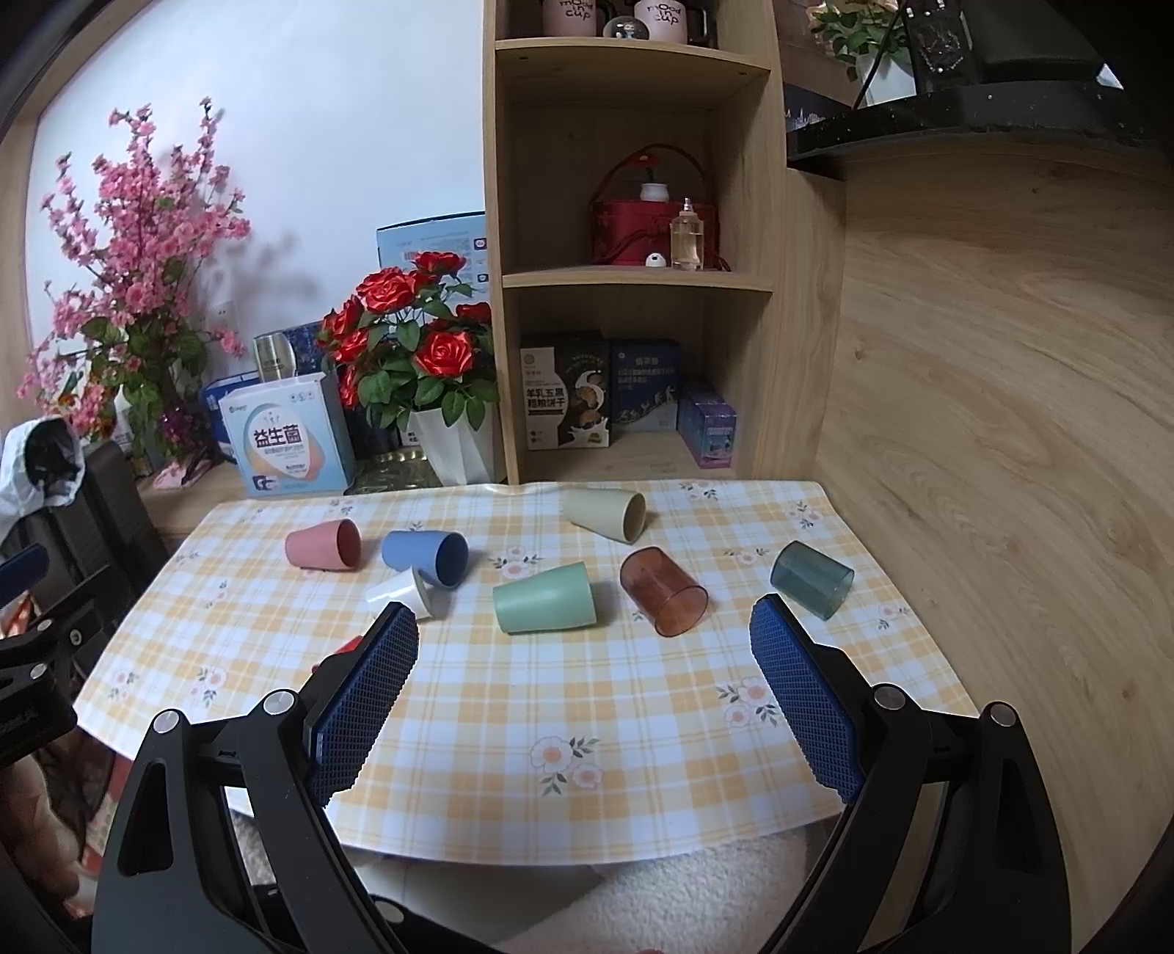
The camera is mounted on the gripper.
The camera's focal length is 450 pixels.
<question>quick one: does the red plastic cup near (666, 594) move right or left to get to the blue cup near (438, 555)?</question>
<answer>Left</answer>
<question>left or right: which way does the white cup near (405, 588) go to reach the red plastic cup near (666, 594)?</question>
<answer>Right</answer>
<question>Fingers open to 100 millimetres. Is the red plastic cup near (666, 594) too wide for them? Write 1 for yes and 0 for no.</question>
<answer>0</answer>
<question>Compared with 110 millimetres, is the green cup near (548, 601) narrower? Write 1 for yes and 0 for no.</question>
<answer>1</answer>
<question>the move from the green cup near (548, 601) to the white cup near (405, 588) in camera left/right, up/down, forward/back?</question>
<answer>163 millimetres to the left; 6 millimetres up; 9 millimetres forward</answer>
